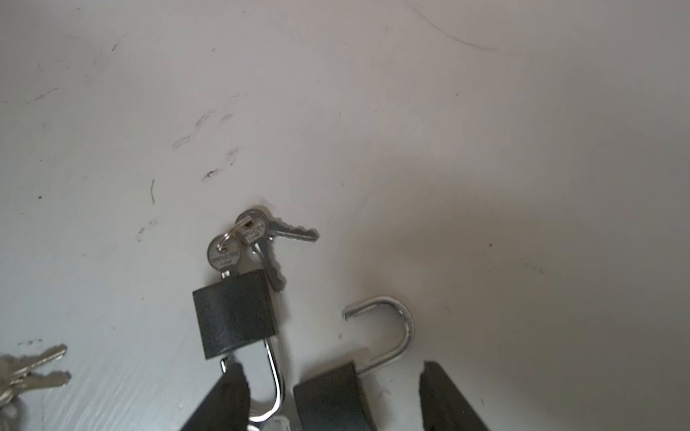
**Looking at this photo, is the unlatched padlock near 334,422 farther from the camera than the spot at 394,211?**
No

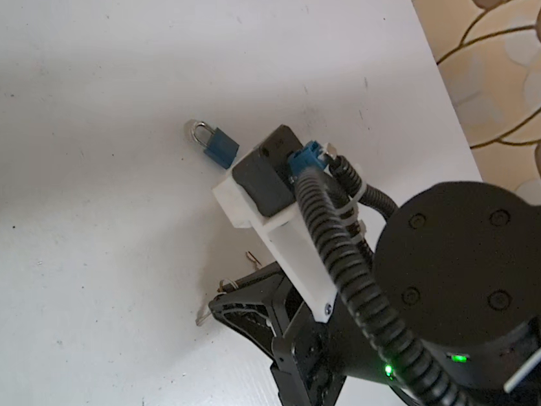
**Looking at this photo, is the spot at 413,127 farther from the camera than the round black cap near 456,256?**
Yes

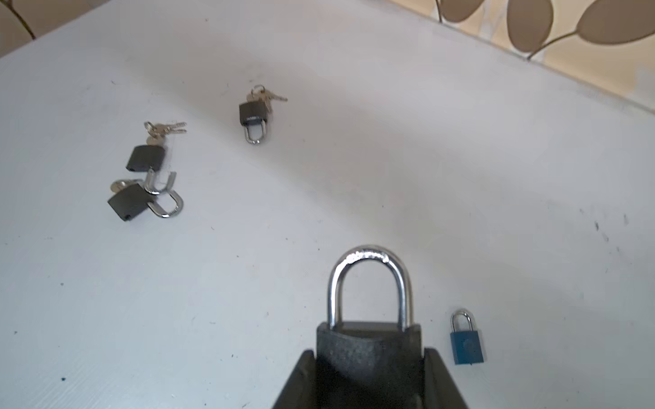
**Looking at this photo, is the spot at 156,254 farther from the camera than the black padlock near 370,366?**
Yes

